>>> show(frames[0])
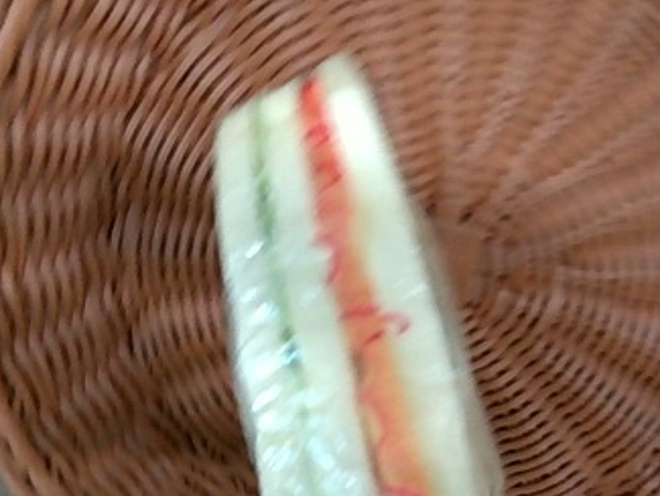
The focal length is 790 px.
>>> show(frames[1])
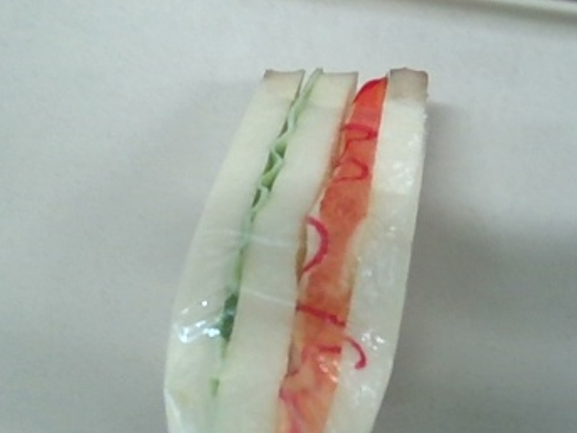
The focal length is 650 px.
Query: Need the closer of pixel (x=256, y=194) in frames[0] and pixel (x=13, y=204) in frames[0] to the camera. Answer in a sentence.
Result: Comparing pixel (x=256, y=194) in frames[0] with pixel (x=13, y=204) in frames[0], the nearer to the camera is pixel (x=256, y=194) in frames[0].
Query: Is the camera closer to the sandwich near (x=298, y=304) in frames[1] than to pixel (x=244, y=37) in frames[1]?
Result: Yes.
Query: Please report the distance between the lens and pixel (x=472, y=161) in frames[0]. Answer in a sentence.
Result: From the lens, pixel (x=472, y=161) in frames[0] is about 254 millimeters away.
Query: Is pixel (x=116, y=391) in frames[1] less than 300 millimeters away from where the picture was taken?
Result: Yes.
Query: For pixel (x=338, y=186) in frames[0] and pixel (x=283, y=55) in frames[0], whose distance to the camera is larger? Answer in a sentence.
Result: Looking at pixel (x=338, y=186) in frames[0] and pixel (x=283, y=55) in frames[0], the one further back is pixel (x=283, y=55) in frames[0].
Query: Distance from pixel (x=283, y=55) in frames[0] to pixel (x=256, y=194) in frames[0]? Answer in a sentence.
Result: The estimated distance from pixel (x=283, y=55) in frames[0] to pixel (x=256, y=194) in frames[0] is 69 millimeters.
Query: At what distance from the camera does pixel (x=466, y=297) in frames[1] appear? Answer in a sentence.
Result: Seen from the camera, pixel (x=466, y=297) in frames[1] lies at a depth of 224 millimeters.
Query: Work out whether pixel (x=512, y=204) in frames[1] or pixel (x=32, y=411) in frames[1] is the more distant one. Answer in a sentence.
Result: Measured from the camera, the farther of pixel (x=512, y=204) in frames[1] and pixel (x=32, y=411) in frames[1] is pixel (x=32, y=411) in frames[1].
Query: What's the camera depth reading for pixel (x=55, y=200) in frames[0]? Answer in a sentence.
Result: The distance between the lens and pixel (x=55, y=200) in frames[0] is 249 millimeters.
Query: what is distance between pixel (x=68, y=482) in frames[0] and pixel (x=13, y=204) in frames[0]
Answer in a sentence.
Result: The distance of pixel (x=68, y=482) in frames[0] from pixel (x=13, y=204) in frames[0] is about 88 millimeters.
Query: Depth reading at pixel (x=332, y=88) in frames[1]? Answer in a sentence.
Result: Measured from the camera, pixel (x=332, y=88) in frames[1] is 162 millimeters away.
